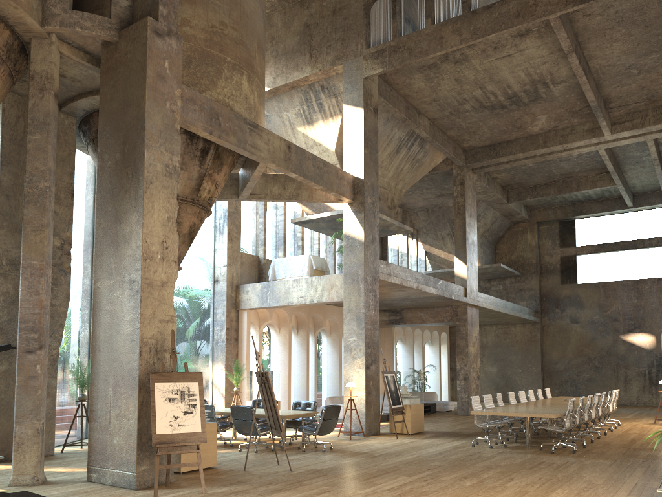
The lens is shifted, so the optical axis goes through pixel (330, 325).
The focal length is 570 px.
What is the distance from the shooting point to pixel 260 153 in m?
11.1

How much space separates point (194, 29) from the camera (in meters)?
10.2

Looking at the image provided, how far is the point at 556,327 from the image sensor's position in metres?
27.1

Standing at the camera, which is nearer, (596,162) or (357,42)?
(357,42)

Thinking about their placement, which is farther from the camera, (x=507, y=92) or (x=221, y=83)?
(x=507, y=92)

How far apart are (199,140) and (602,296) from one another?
70.6ft

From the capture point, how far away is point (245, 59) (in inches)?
433

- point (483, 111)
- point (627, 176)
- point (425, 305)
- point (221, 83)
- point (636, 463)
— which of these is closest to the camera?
point (636, 463)

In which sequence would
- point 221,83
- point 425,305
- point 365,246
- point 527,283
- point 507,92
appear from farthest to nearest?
point 527,283, point 425,305, point 507,92, point 365,246, point 221,83

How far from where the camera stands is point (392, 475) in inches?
334

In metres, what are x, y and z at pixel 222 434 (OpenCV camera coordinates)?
(-2.45, 2.45, 12.76)

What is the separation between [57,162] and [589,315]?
23.5 metres

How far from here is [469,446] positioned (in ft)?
38.2

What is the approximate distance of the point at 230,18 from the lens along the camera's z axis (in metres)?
10.7

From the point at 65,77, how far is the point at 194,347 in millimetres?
48457

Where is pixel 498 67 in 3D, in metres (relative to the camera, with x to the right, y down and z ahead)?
(4.34, -6.66, 14.69)

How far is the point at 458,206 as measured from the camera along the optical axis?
2025 cm

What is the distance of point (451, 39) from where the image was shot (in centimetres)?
1281

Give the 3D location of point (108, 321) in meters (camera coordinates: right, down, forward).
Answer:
(-3.12, -0.05, 7.97)

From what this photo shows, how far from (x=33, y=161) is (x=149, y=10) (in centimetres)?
274

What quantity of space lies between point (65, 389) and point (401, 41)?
3655 centimetres

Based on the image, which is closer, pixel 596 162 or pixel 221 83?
pixel 221 83

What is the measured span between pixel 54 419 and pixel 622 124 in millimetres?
17530
